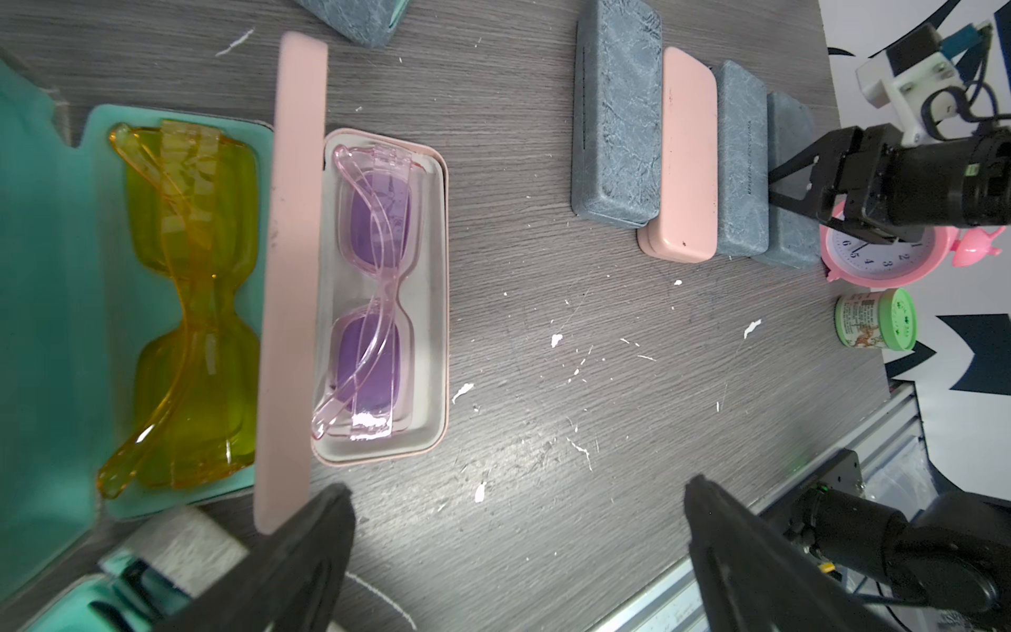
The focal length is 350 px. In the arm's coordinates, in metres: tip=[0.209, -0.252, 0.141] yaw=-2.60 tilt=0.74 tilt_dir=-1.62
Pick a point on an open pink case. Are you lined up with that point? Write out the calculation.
Open pink case: at (433, 328)
Where the gripper would land if it went straight down: (419, 425)
Offset right in the picture ≈ 0.007 m
Offset up in the picture ≈ 0.052 m
Picture right, in the arm's axes = (cos(yaw), sin(yaw)) = (cos(-2.60), sin(-2.60)) = (-0.857, -0.516)
Picture up, in the arm's axes = (-sin(yaw), cos(yaw)) = (0.516, -0.857)
Move = offset right · picture right + offset up · picture up = 0.007 · (-0.857, -0.516) + 0.052 · (0.516, -0.857) = (0.021, -0.048) m
Goal = tip + move = (0.209, -0.252) + (0.021, -0.048) = (0.230, -0.300) m
Length of the move = √(0.021² + (-0.048)²) = 0.052 m
Lined up (within 0.02 m)? 0.052 ≥ 0.02, so no
